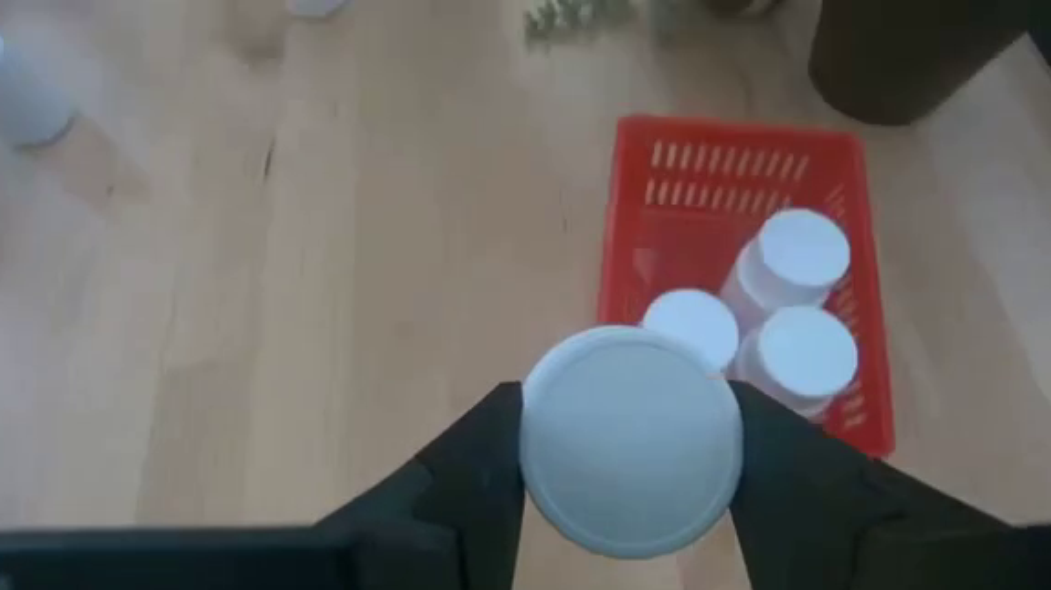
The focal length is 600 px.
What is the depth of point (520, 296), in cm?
30.3
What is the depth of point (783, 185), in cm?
29.9
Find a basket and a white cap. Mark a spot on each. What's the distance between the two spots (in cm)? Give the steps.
Basket: at (708, 174), depth ≈ 29.9 cm
White cap: at (629, 430), depth ≈ 9.0 cm
Difference across the image ≈ 11.3 cm
Depth difference = 29.9 - 9.0 = 20.9 cm
Distance = √(difference across the image² + depth difference²) = √(11.3² + 20.9²) = 23.8 cm
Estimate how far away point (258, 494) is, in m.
0.262
